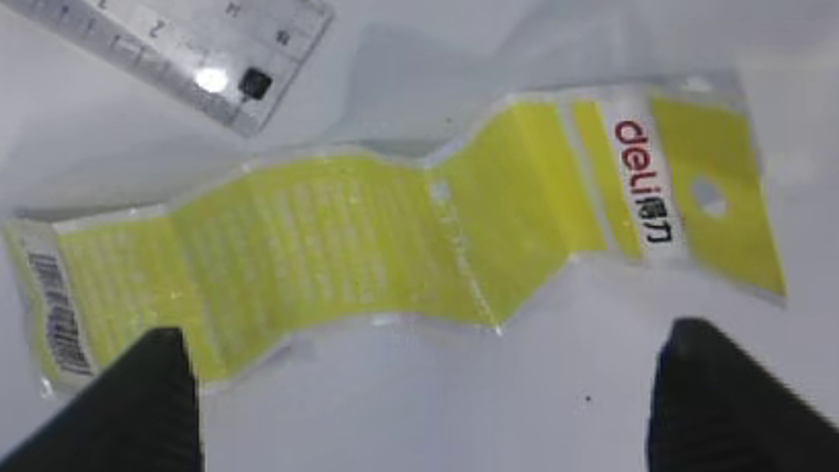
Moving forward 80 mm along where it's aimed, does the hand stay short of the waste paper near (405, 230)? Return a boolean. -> false
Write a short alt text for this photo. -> Crumpled yellow packaging on a white surface
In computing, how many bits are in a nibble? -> Four
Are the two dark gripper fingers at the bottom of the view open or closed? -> Open
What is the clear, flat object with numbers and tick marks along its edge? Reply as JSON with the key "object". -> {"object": "ruler"}
